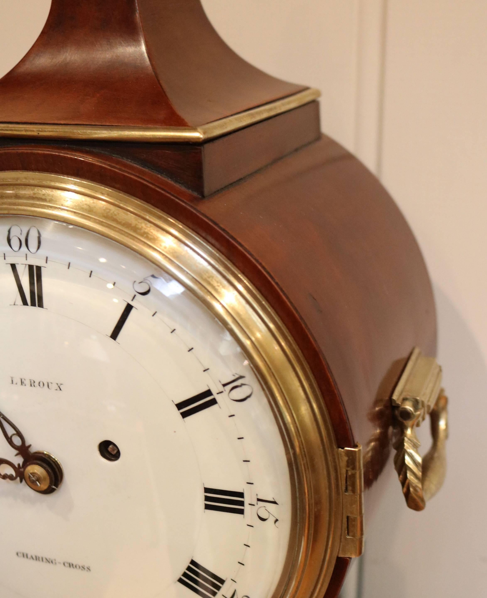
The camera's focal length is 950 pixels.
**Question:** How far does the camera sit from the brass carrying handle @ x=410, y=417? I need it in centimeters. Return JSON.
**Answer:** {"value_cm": 40.2}

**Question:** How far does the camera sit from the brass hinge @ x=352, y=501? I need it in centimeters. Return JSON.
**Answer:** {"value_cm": 36.0}

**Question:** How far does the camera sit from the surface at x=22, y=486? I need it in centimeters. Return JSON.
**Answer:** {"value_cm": 39.9}

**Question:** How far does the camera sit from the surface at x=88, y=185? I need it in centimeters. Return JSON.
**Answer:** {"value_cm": 36.9}

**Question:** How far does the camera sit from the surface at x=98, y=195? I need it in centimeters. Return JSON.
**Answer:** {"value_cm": 36.7}

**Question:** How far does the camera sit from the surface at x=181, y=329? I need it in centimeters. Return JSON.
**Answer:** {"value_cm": 36.4}

